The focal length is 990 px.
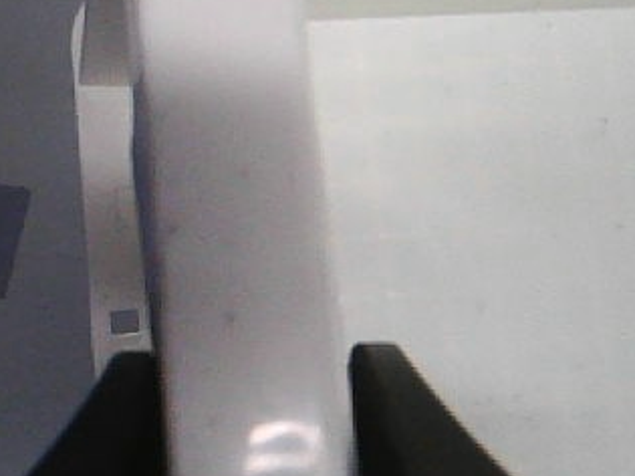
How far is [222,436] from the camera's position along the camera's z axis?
91mm

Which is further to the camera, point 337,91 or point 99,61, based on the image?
point 337,91

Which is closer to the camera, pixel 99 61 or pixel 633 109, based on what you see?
pixel 99 61

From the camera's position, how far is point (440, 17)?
551mm

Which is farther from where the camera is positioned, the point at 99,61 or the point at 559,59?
the point at 559,59

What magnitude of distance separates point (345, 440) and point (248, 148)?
29 mm

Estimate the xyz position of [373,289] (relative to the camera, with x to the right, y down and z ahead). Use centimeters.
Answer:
(2.6, 2.4, 47.1)

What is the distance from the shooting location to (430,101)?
1.749 feet

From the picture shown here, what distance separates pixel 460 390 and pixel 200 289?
35.2 centimetres

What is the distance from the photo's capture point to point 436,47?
0.546 m

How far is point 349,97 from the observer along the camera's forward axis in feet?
1.699

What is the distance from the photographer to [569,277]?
19.52 inches

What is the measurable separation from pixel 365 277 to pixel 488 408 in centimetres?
8.7

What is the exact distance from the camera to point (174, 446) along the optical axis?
0.090m

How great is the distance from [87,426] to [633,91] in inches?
20.83

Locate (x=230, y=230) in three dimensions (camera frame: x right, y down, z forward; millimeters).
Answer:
(-8, -1, 94)

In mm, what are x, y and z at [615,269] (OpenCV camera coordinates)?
(147, 15, 505)

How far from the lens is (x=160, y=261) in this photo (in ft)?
0.303

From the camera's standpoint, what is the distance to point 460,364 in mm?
448

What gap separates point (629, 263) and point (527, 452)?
5.59 inches

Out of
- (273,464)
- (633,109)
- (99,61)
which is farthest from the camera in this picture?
(633,109)

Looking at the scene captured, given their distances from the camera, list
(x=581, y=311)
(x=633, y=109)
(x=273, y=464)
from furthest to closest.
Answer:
(x=633, y=109) → (x=581, y=311) → (x=273, y=464)

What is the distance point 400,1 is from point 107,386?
1.311 ft
